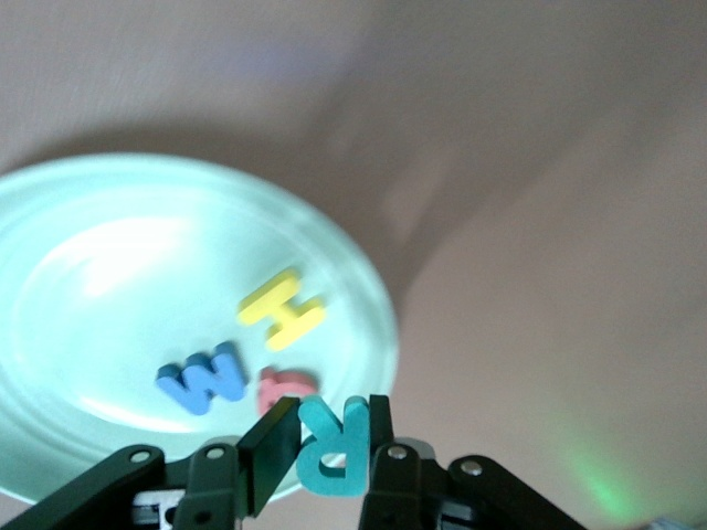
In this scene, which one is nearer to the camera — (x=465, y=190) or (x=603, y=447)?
(x=465, y=190)

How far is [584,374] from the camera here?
0.281 m

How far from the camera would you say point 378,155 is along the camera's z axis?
0.598ft

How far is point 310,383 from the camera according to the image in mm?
227

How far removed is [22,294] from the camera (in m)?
0.177

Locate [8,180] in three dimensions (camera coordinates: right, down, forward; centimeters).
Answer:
(-10.9, -2.8, 13.2)

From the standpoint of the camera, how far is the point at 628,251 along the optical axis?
236mm

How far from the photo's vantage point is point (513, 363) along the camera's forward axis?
0.261 metres

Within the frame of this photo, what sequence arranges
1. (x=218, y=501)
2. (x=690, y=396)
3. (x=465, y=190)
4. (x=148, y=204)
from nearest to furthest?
1. (x=218, y=501)
2. (x=148, y=204)
3. (x=465, y=190)
4. (x=690, y=396)

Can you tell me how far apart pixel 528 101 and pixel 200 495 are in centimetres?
18.7

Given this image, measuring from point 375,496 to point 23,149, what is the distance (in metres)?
0.168

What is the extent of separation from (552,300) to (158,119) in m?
0.217

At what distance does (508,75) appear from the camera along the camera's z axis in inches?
6.97

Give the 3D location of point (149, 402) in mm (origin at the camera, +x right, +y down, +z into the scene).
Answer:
(-107, 68, 219)

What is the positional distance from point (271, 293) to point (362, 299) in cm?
4.1

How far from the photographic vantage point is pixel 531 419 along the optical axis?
0.293 meters

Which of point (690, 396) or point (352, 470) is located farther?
point (690, 396)
